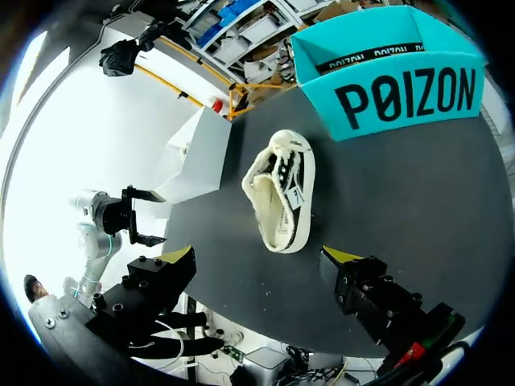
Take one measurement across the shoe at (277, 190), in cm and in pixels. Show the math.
True size ≈ 13.0 cm
Edge pixels: (242, 187), (312, 194)
Size in pixels = √((312 − 242)² + (194 − 187)²) = 70 px
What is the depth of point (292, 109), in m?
0.44
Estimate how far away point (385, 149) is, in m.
0.24
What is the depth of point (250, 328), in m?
0.28
